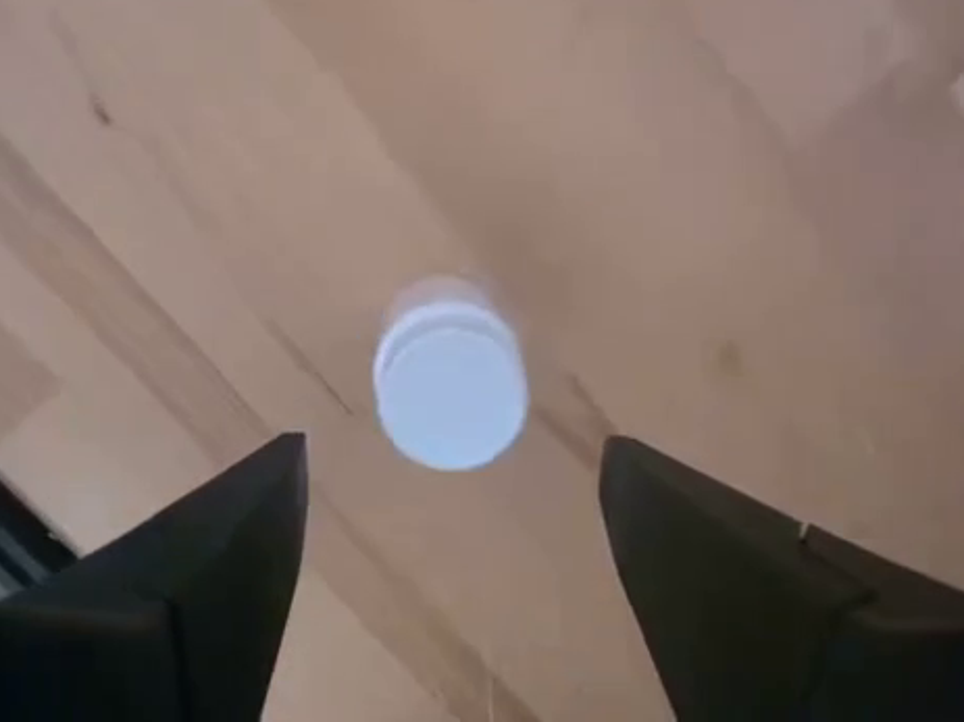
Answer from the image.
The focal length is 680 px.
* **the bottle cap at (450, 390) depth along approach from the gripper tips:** 5.1 cm.
